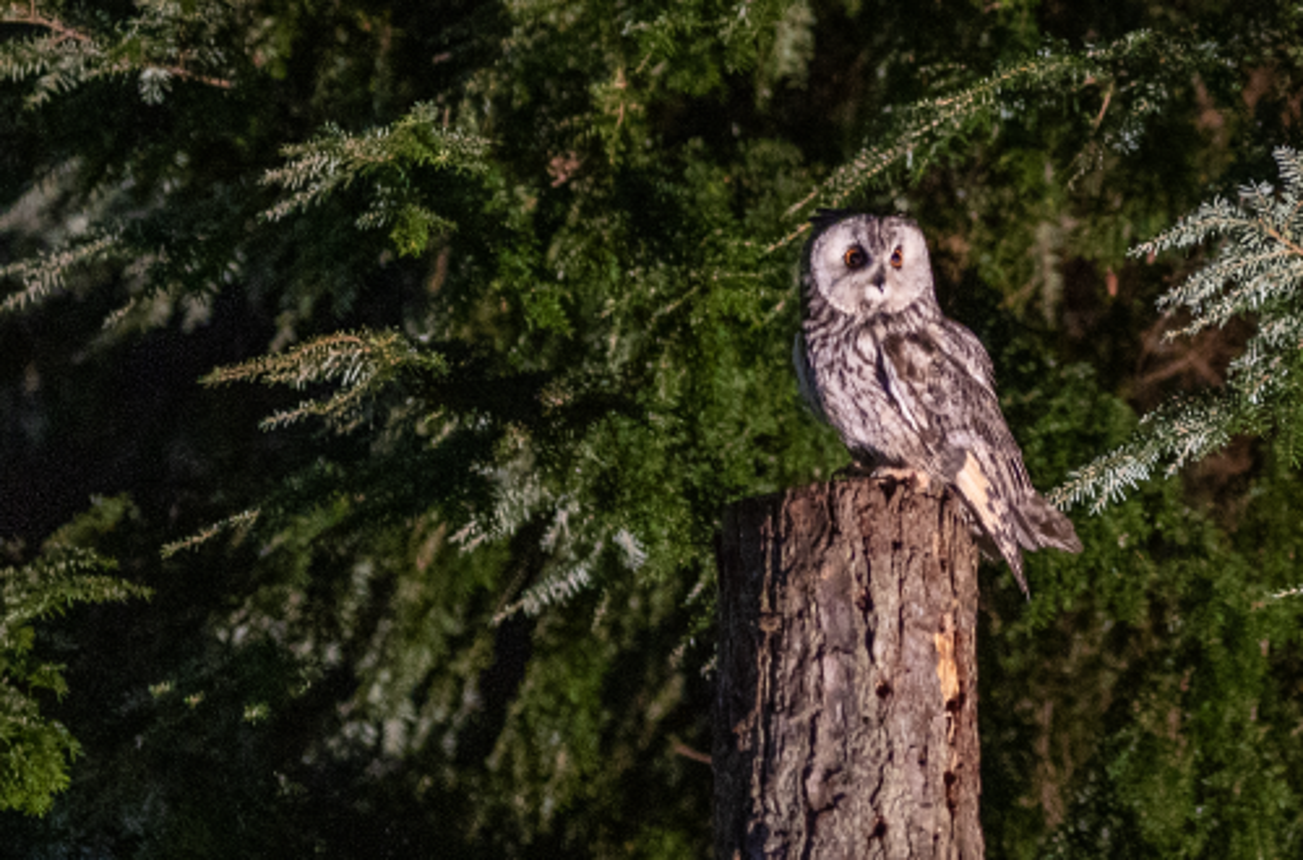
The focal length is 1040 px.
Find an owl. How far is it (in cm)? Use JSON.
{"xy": [913, 381], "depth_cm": 83.7}
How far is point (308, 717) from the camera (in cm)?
113.2
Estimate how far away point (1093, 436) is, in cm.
91.0
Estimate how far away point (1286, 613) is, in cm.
84.7
